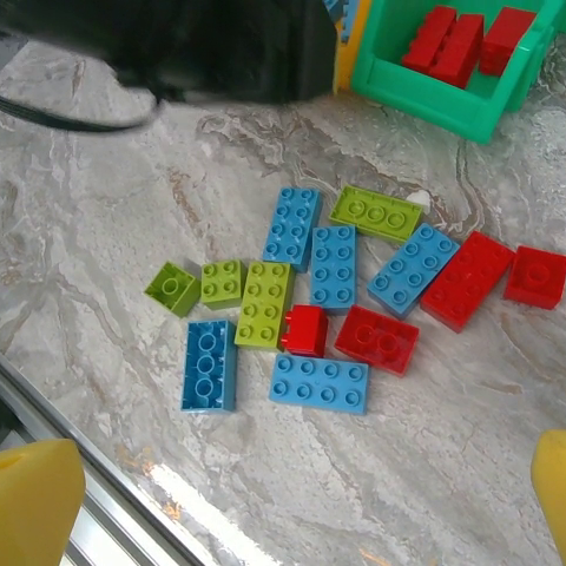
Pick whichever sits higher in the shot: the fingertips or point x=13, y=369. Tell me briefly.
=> In the shot, point x=13, y=369 appears higher than the fingertips.
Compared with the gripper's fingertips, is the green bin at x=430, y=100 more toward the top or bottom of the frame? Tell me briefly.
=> The green bin at x=430, y=100 is closer to the top edge than the gripper's fingertips.
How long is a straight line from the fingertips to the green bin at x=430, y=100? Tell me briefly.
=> Approximately 31.5 centimetres.
